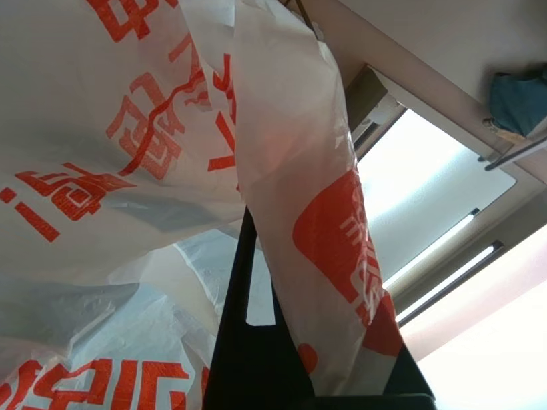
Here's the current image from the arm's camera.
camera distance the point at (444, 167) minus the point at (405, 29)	0.27 meters
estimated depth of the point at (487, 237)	1.44 meters
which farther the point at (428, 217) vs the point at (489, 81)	The point at (428, 217)
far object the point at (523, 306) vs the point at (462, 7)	The point at (523, 306)
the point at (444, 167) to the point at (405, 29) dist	0.45 meters
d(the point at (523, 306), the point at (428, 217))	0.46 meters
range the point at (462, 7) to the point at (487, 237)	0.75 meters
